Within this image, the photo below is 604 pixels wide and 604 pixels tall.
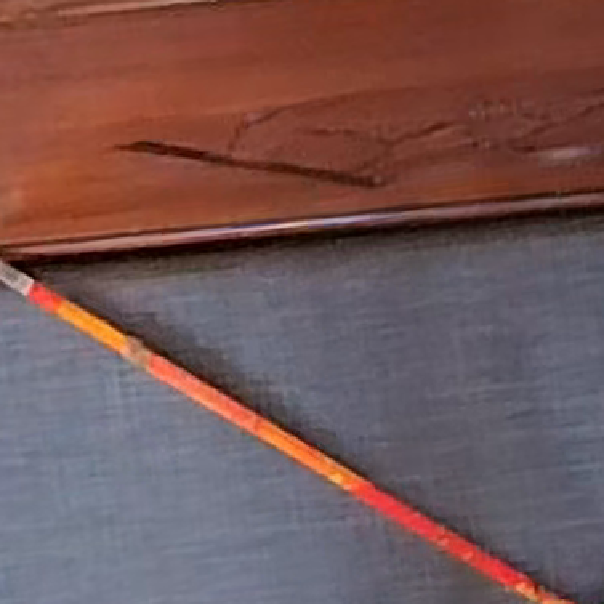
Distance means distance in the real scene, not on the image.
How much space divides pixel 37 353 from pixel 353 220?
242 mm

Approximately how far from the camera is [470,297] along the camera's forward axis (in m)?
0.817

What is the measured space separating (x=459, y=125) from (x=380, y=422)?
259 mm

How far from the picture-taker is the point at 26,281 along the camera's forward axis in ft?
2.885

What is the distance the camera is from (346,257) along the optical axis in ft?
2.754

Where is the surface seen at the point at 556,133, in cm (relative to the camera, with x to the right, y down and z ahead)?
(14.3, -9.5, 66.8)

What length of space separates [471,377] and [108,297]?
0.861ft

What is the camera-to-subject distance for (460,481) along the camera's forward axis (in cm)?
81.2

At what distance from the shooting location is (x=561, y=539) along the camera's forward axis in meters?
0.797

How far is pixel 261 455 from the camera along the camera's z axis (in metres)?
0.839

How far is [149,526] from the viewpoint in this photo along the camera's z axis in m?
0.855

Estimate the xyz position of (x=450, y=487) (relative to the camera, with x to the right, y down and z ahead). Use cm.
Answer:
(10.2, 12.8, 81.4)

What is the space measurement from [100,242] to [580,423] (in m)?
0.361

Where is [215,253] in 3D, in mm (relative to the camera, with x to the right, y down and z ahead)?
(-59, -33, 865)

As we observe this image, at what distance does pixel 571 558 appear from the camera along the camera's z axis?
0.794 meters

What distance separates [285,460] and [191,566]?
10.2cm

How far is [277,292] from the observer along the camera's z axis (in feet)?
2.784

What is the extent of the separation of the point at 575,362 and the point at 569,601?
16.5 cm
